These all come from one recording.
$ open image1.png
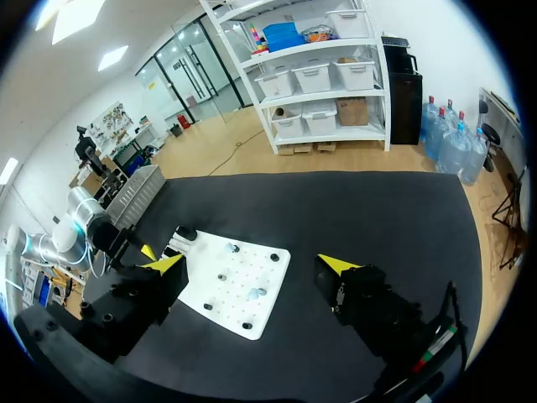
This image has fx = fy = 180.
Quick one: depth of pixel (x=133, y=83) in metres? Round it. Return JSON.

{"estimate_m": 3.0}

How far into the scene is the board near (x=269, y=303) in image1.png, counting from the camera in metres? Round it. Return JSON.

{"estimate_m": 0.2}

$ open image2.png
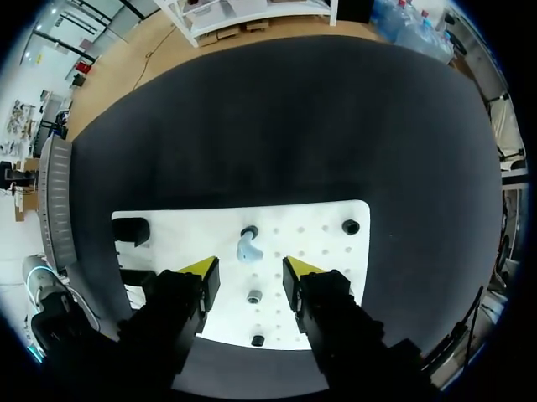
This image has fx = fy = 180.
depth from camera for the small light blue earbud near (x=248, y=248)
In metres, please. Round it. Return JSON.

{"estimate_m": 0.1}

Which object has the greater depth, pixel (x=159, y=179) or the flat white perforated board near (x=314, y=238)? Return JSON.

{"estimate": "pixel (x=159, y=179)"}

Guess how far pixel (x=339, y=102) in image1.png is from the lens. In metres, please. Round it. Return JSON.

{"estimate_m": 1.3}

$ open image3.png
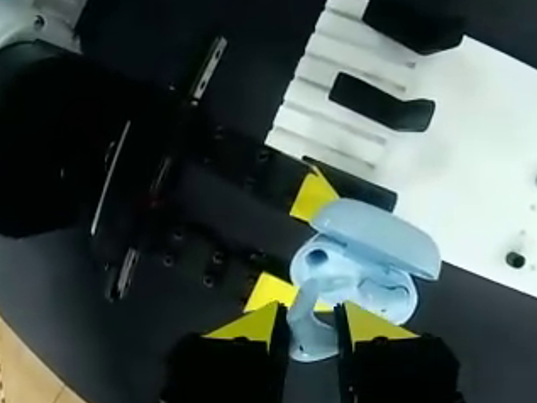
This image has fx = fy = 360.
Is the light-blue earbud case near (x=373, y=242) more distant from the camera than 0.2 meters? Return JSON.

{"estimate": false}

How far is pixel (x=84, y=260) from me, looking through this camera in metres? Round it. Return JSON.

{"estimate_m": 0.3}

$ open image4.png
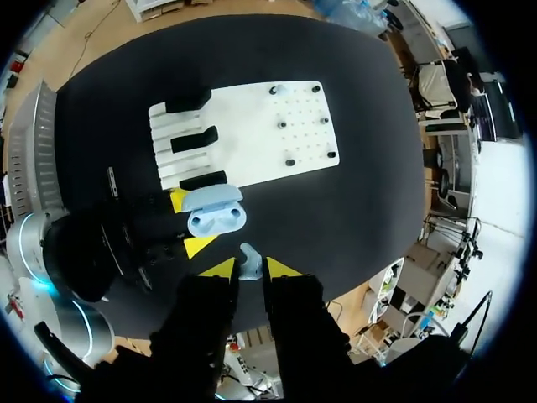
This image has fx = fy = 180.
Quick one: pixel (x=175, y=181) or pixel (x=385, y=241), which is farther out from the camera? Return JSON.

{"estimate": "pixel (x=385, y=241)"}

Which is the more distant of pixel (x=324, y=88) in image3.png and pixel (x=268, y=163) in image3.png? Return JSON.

{"estimate": "pixel (x=324, y=88) in image3.png"}

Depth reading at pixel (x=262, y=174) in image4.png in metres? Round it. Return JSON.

{"estimate_m": 0.3}

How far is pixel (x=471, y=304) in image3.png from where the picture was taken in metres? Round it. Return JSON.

{"estimate_m": 0.2}

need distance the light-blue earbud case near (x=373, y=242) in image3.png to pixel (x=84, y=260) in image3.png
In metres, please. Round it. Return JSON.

{"estimate_m": 0.3}

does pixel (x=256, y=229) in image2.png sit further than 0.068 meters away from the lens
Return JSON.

{"estimate": true}

